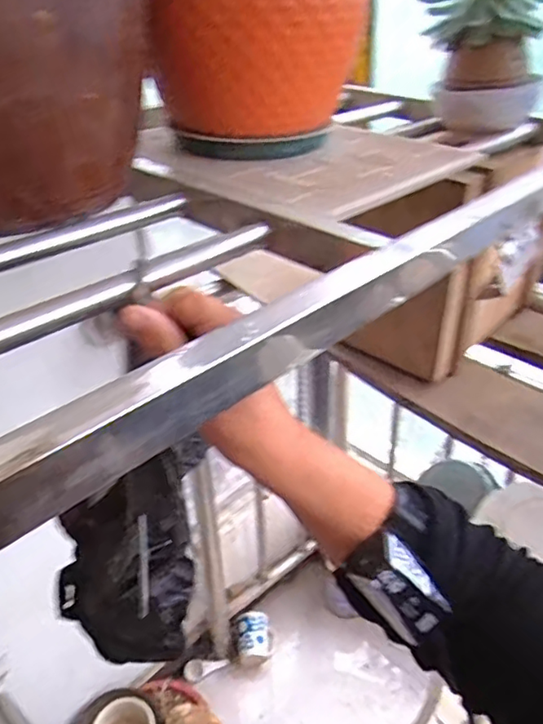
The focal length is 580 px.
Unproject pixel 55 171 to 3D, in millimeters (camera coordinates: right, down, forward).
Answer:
(-145, -128, 388)

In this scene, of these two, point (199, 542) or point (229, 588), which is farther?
point (229, 588)

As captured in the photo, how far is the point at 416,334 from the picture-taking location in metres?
0.74

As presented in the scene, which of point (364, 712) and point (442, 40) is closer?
point (442, 40)

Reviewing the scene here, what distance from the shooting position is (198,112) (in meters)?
0.51

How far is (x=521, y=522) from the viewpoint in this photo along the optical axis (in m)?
0.87

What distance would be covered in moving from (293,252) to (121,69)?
0.17m

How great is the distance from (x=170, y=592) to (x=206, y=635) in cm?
109.0

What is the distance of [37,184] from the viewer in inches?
15.27

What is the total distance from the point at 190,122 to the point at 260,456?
0.33 meters

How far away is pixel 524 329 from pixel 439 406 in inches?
10.85

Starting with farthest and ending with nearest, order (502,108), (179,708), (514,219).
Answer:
(179,708)
(502,108)
(514,219)

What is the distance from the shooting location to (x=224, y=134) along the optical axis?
1.704ft

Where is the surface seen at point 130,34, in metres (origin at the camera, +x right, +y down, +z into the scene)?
(-0.096, -0.224, 0.391)

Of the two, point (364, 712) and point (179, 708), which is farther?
point (364, 712)

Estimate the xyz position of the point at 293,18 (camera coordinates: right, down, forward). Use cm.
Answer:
(1.8, -27.1, 44.5)

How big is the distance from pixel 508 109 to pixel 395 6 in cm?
69.8

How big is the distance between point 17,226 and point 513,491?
78.7 cm

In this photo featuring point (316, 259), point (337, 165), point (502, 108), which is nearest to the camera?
point (316, 259)

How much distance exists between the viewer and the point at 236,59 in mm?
458

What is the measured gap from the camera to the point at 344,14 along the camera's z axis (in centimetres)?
47.0

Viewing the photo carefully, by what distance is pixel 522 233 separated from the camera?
496 mm

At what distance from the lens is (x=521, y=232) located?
0.49 metres
